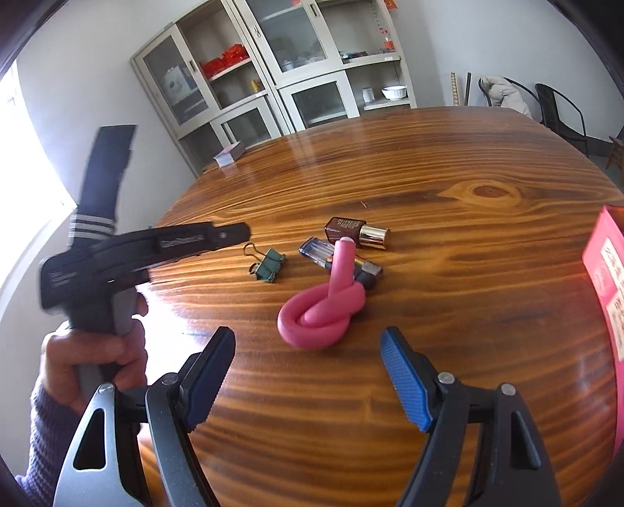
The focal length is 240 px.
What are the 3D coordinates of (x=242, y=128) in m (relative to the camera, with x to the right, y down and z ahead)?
(-0.448, -0.962, 1.446)

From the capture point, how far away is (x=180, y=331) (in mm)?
220

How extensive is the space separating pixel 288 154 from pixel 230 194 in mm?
155

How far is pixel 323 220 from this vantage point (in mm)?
261

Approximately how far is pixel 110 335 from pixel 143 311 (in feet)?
0.10

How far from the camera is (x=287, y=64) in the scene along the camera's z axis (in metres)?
1.07

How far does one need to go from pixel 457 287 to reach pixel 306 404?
13.3 centimetres

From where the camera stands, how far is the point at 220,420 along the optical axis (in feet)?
0.47

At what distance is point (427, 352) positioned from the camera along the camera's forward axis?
0.13 metres

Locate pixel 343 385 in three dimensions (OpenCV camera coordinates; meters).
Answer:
(0.023, 0.075, 0.137)

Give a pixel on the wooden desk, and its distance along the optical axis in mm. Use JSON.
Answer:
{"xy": [429, 176], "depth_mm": 255}

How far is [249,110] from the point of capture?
1290mm

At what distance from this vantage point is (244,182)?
17.55 inches

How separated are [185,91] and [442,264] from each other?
73.87 inches

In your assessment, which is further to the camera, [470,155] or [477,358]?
[470,155]

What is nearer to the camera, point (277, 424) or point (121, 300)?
point (121, 300)

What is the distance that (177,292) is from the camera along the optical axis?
0.27m

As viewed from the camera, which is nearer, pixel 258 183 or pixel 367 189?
pixel 367 189

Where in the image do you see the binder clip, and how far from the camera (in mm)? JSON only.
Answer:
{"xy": [269, 265], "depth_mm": 222}
